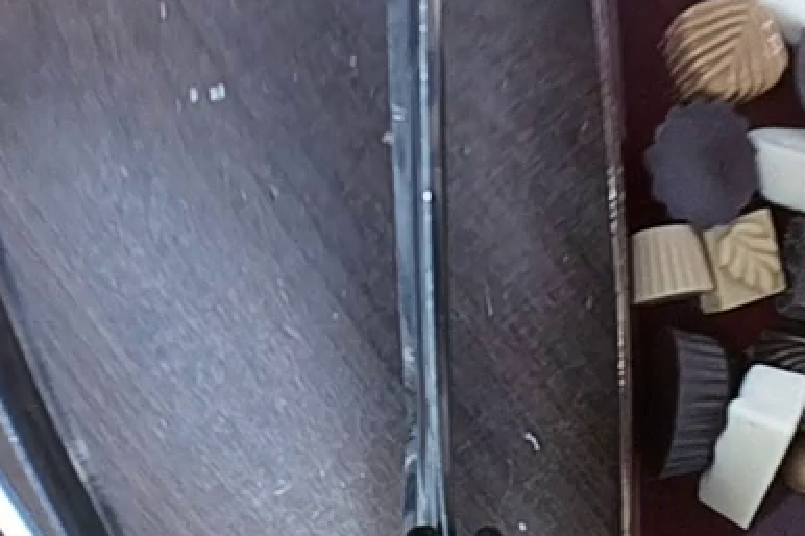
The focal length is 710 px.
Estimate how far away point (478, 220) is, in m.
0.179
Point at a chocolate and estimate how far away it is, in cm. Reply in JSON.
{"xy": [699, 155], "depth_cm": 15.9}
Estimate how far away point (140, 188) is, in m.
0.183
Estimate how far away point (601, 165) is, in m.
0.181
